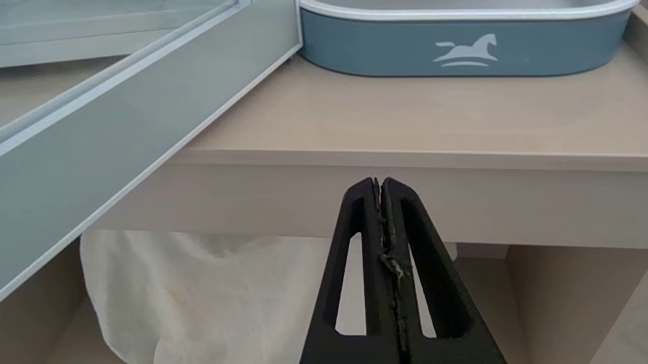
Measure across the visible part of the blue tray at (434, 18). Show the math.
Real size: about 30.3 cm
Edges: (301, 18), (629, 18)
Size in pixels = 629 - 301 = 328 px
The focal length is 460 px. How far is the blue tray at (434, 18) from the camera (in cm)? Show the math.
Depth = focal length * real size / size in pixels = 460 * 30.3 / 328 = 42.5 cm
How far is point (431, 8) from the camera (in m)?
0.57
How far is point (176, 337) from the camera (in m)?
0.71
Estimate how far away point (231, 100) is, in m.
0.38
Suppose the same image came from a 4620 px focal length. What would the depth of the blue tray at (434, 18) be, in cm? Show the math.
Depth = focal length * real size / size in pixels = 4620 * 30.3 / 328 = 426.8 cm
